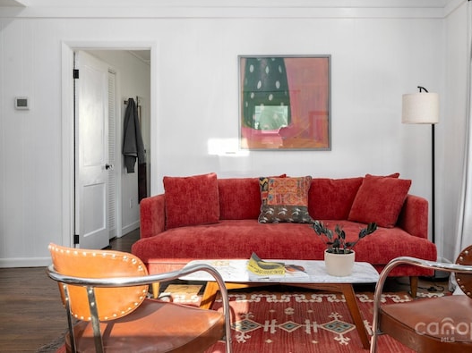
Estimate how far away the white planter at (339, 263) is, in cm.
233.2
